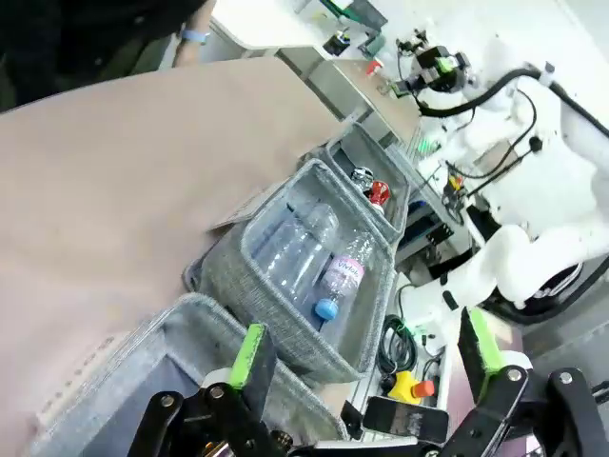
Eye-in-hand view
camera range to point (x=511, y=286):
66.7 centimeters
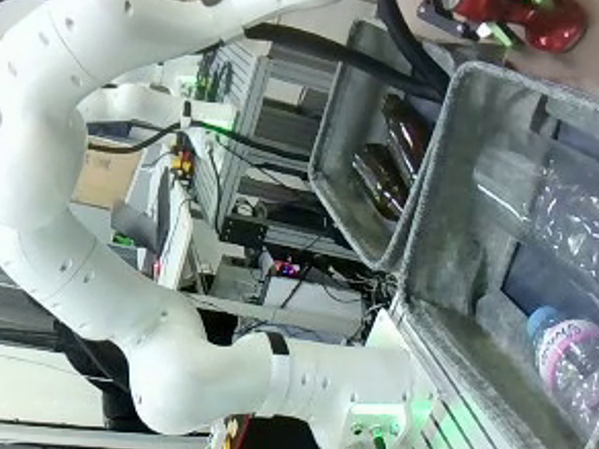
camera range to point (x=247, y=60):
241.0 centimeters
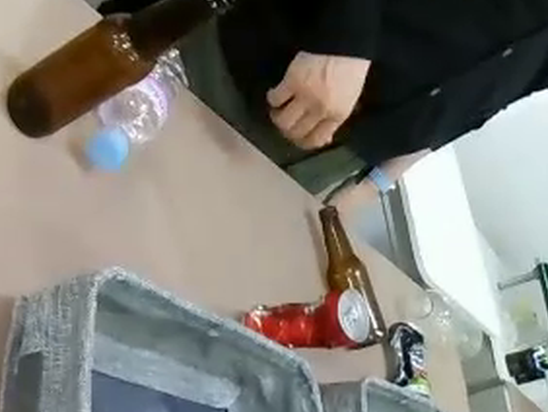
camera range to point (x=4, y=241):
47.2 centimeters
